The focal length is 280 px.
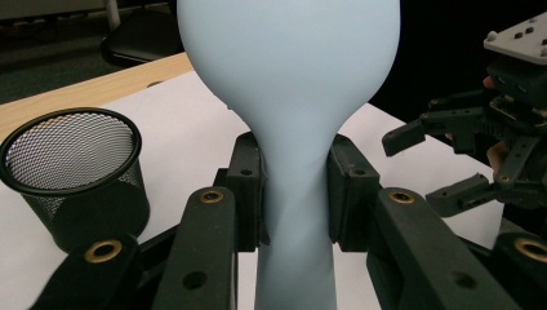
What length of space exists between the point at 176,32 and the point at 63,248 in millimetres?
972

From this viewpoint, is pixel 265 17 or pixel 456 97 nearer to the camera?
pixel 265 17

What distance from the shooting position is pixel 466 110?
0.812 feet

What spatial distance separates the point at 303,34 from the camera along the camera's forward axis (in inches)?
2.82

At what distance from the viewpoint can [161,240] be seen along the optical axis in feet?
0.229

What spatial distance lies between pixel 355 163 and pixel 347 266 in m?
0.234

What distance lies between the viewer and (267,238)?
0.094m

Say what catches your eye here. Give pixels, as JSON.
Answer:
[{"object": "black mesh cup", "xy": [72, 175]}]

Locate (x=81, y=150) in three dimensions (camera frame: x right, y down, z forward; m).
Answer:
(-0.168, -0.004, 0.243)

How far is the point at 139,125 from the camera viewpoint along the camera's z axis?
1.200 ft

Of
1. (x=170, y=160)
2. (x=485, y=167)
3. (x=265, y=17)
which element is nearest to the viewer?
(x=265, y=17)

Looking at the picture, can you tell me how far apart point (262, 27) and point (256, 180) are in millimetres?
40

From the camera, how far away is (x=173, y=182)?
315 millimetres

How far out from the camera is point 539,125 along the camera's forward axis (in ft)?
0.647

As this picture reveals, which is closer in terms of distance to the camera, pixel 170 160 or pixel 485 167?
pixel 170 160

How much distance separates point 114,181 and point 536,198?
286mm

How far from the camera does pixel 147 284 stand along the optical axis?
6.2 cm

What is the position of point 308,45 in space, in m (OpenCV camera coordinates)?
(0.009, -0.028, 0.073)
